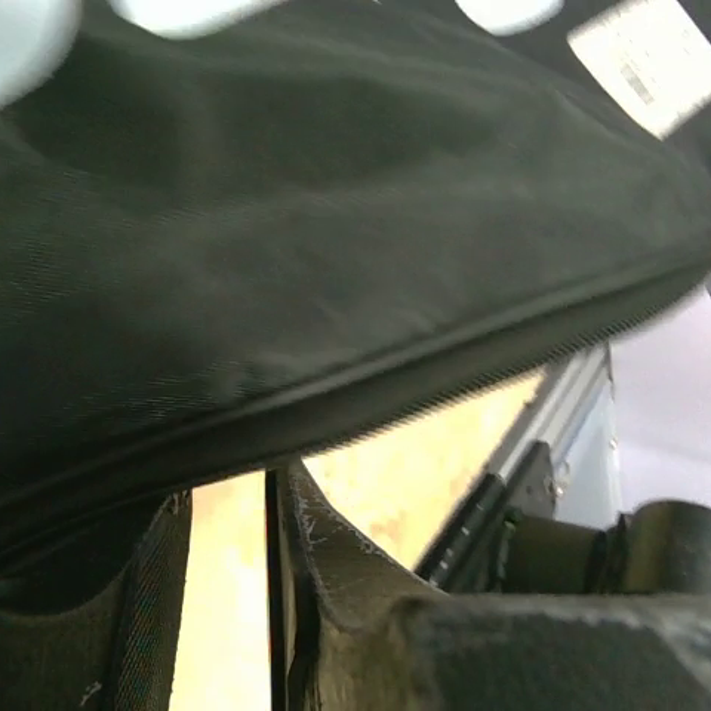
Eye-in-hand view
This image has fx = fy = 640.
remaining gripper advance to the white label @ x=642, y=48 (cm) = 11.4
the white label @ x=642, y=48 left-right relation to gripper = right
